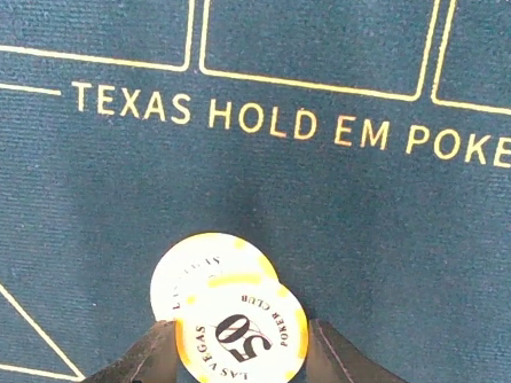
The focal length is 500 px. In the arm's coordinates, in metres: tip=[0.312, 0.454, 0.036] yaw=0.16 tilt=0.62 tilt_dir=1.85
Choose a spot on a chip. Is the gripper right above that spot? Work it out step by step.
Chip: at (241, 322)
Going straight down, the gripper lands at: (244, 328)
Gap right in the image ≈ 0.000 m
Gap up in the image ≈ 0.005 m
Image right, in the arm's axes = (cos(yaw), sin(yaw)) = (cos(0.16), sin(0.16)) = (0.987, 0.159)
Image up, in the arm's axes = (-sin(yaw), cos(yaw)) = (-0.159, 0.987)
Move = gap right * image right + gap up * image up = 0.000 * (0.987, 0.159) + 0.005 * (-0.159, 0.987) = (-0.001, 0.005) m
New position = tip + move = (0.312, 0.454) + (-0.001, 0.005) = (0.311, 0.459) m
Distance to move = sqrt((-0.001)^2 + 0.005^2) = 0.005 m
Lined up (within 0.02 m)? 0.005 < 0.02, so yes
